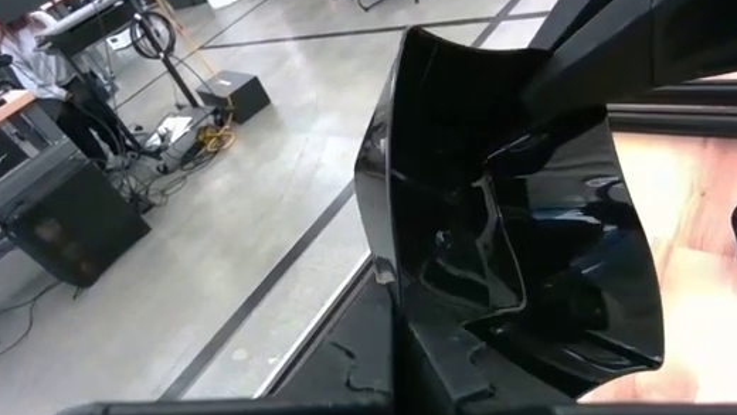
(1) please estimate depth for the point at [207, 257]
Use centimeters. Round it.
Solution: Looks like 215 cm.
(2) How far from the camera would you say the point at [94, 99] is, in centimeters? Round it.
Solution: Roughly 280 cm from the viewpoint.
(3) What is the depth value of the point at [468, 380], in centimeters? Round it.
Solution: Estimated at 6 cm.
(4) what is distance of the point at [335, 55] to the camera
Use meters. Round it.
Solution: It's about 3.45 m away.
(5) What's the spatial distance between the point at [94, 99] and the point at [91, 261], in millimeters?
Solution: Estimated: 1106 mm.
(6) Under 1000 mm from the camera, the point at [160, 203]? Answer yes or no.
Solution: No.
